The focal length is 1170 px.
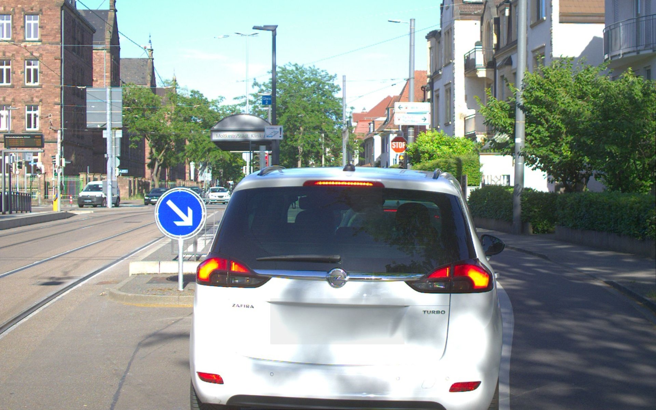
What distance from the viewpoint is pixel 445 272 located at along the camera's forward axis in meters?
6.20

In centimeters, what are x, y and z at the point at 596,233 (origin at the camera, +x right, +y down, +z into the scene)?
(654, 79, 2833)

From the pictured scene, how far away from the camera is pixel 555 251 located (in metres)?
26.5

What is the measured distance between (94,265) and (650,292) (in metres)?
10.3

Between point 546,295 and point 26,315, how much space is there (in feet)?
24.3

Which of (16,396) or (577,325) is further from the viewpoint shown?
(577,325)

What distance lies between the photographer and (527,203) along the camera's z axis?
34517mm

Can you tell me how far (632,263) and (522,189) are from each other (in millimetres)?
14261

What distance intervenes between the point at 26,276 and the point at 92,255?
5685mm

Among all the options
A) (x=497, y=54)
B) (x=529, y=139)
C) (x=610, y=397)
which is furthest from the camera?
(x=497, y=54)

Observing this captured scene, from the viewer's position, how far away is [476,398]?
626 cm

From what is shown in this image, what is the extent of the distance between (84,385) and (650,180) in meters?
22.3

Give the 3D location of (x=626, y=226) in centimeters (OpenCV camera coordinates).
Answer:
(662, 55, 2583)

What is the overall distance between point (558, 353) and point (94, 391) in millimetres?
4607

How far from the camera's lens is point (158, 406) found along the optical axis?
796 centimetres

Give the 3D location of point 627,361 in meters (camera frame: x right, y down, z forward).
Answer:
(2.76, 1.46, 10.70)

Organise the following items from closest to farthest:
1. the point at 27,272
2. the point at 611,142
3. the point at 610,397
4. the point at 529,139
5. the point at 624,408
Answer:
the point at 624,408 → the point at 610,397 → the point at 27,272 → the point at 611,142 → the point at 529,139

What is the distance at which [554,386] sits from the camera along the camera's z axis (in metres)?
9.25

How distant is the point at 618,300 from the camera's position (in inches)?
643

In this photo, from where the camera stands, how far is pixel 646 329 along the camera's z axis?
1308 centimetres

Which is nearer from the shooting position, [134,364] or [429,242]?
[429,242]

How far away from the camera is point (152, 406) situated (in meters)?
8.12

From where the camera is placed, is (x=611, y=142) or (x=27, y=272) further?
(x=611, y=142)
